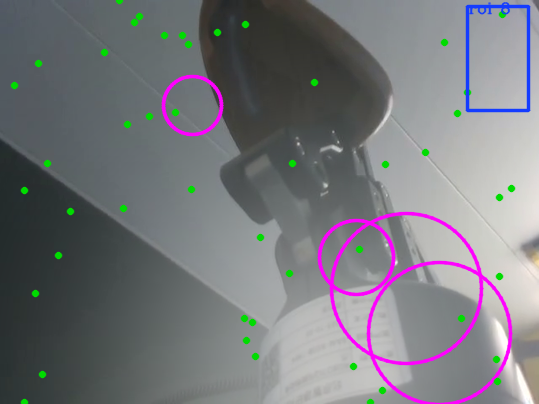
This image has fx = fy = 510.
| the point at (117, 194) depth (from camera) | 4.5 ft |
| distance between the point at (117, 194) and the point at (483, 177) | 3.4 ft |
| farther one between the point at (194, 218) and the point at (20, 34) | The point at (194, 218) |
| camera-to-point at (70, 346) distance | 4.3 ft |
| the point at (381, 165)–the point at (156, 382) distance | 2.8 ft |
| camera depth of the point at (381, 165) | 4.7 ft |
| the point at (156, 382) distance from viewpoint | 4.7 ft |
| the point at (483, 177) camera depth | 4.8 ft |
